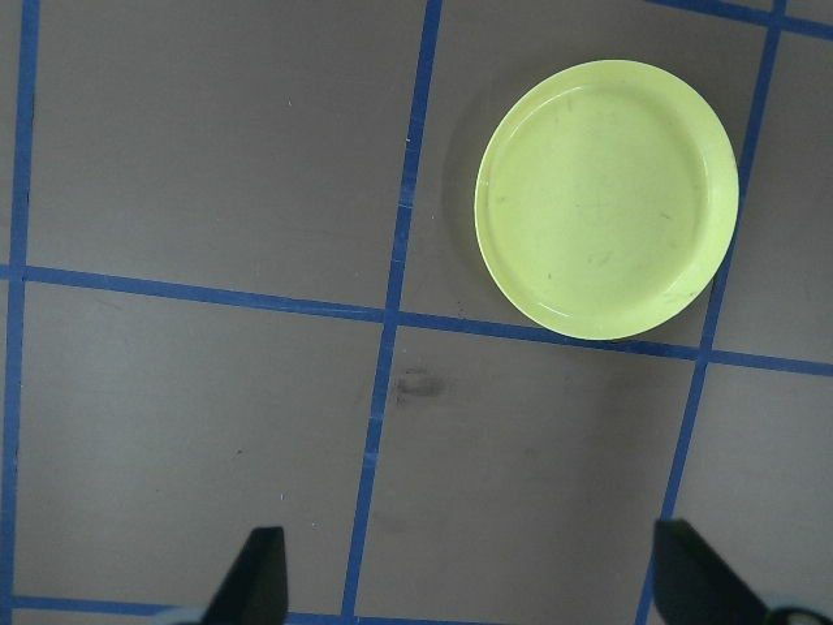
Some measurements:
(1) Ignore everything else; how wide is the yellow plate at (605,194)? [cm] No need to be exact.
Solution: 18 centimeters
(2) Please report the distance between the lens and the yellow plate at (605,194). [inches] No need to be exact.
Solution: Roughly 16 inches.
